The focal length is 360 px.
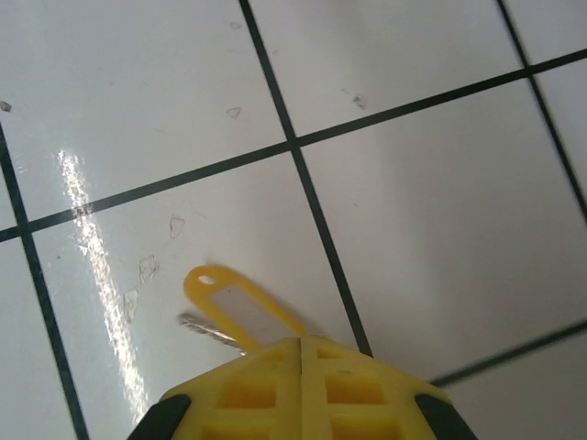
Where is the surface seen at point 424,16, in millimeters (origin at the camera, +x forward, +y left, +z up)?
(144, -52, 83)

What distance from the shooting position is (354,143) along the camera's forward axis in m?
0.137

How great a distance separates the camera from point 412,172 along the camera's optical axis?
0.450 ft

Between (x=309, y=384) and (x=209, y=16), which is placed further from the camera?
(x=209, y=16)

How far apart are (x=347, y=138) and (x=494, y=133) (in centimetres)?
5.9

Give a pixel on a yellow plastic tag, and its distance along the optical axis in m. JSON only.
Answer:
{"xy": [234, 304], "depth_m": 0.128}

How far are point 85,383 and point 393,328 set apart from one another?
0.356 ft

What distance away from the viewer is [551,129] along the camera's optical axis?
0.467ft

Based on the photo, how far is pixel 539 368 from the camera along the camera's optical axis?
5.23 inches

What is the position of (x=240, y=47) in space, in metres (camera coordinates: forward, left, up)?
(0.138, 0.020, 0.068)

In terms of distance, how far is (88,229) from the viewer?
127mm

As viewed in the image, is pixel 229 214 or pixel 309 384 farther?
pixel 229 214

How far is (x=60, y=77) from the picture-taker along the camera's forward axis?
0.132 metres

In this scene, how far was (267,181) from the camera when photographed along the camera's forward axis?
13.3cm

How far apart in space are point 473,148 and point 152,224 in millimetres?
124

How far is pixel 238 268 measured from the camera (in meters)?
0.129

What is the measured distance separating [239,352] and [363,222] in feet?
0.211

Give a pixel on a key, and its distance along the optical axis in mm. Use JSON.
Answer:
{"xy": [204, 327], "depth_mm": 127}
